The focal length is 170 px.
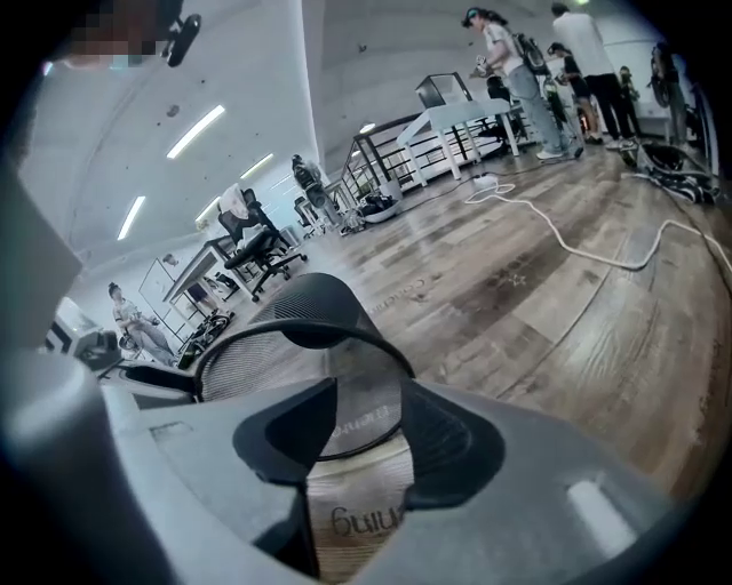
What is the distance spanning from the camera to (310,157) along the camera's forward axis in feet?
14.683

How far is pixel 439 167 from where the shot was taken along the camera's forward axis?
216.6cm

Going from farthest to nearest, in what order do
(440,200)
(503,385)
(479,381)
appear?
1. (440,200)
2. (479,381)
3. (503,385)

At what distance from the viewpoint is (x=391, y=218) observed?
4.203 ft

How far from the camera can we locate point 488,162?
162.8 centimetres

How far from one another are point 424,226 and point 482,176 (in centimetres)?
82.8

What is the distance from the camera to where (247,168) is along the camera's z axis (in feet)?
12.877

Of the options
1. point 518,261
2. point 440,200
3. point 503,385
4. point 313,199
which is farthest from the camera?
point 313,199

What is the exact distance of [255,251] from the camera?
1.350 m

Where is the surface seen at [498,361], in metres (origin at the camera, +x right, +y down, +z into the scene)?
(0.187, 0.096, 0.204)

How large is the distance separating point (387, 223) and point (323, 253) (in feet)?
2.192

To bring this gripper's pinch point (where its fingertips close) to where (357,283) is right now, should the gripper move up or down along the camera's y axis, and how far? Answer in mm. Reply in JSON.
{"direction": "up", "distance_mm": 93}

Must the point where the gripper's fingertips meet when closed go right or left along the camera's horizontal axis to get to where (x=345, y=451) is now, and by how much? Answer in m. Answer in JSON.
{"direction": "left", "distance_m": 0.026}

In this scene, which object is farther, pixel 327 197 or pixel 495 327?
pixel 327 197

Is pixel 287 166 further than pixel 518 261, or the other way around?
pixel 287 166

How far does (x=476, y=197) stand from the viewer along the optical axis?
788 millimetres

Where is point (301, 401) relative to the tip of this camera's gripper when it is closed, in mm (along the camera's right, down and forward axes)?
(-22, -7, -42)

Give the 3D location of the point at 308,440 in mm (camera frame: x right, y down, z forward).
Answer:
(-29, 70, 66)

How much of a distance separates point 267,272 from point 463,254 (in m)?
1.749

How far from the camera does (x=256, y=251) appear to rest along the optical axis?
53.53 inches

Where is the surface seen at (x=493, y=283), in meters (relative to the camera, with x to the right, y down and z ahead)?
(0.262, -0.022, 0.314)

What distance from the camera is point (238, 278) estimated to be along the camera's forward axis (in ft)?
5.070

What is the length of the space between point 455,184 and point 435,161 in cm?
131.2

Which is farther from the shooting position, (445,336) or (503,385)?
(445,336)

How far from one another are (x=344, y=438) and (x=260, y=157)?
21.476 ft

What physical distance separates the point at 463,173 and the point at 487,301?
2221 mm

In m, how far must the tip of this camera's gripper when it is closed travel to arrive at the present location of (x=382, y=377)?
0.204
